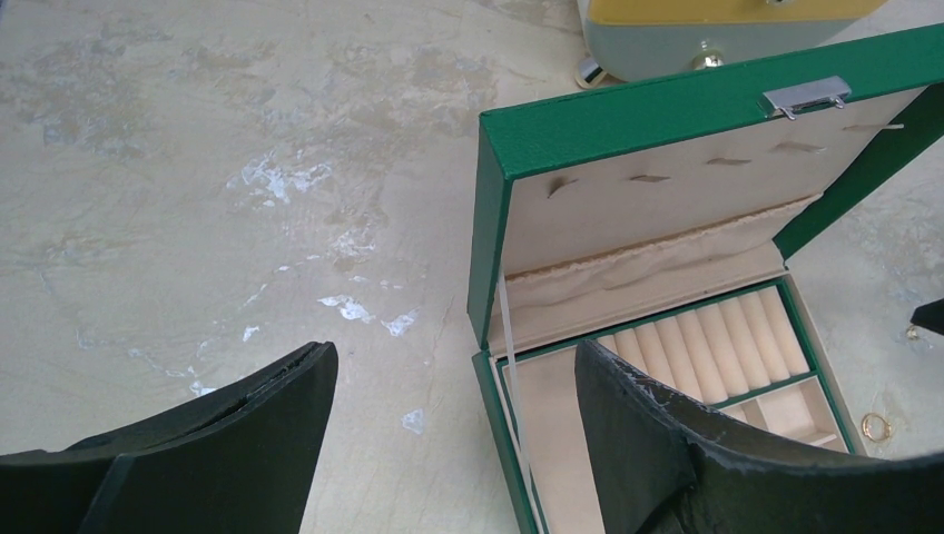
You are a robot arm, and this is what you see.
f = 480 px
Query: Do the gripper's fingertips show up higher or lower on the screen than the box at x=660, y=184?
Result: Lower
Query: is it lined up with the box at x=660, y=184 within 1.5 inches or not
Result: No
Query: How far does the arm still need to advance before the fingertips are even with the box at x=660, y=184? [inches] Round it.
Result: 4
